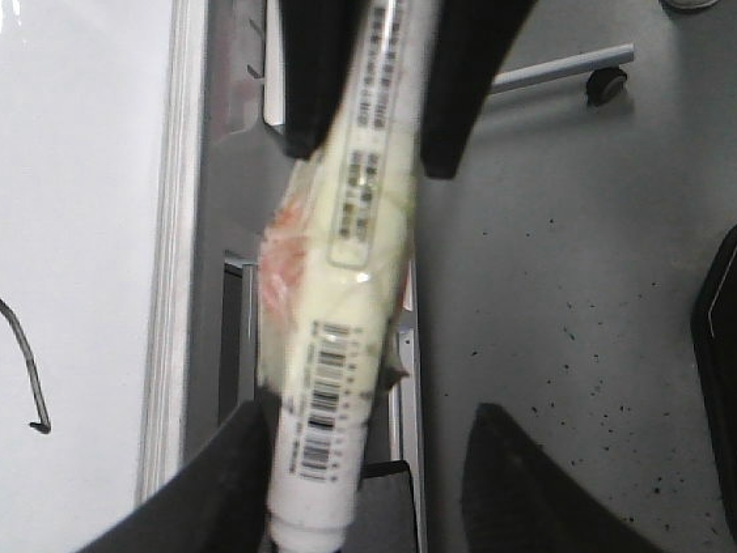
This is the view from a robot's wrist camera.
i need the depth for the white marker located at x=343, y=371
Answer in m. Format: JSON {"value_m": 0.09}
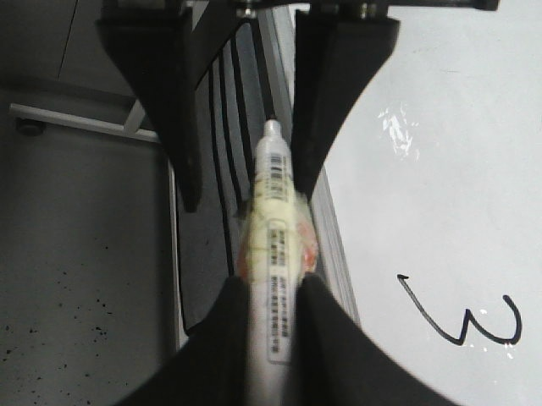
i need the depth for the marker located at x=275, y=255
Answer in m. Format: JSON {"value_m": 0.11}
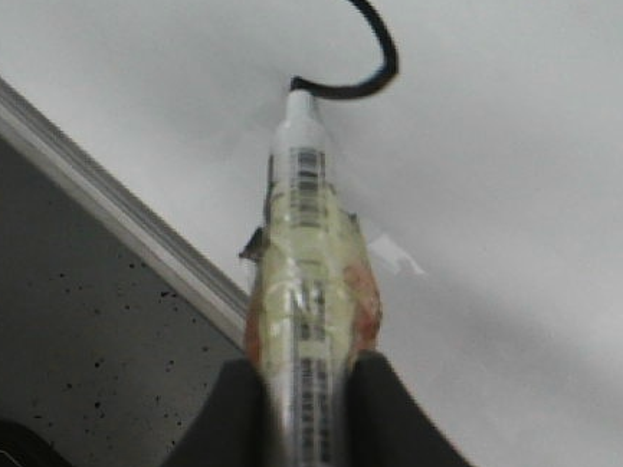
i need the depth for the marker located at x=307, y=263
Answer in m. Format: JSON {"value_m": 0.11}
